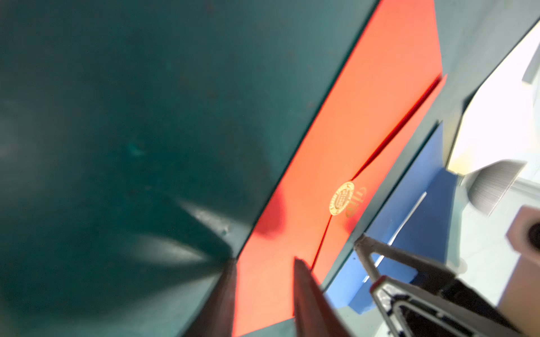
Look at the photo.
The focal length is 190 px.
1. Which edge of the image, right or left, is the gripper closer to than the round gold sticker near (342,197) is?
left
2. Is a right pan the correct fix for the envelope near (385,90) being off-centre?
yes
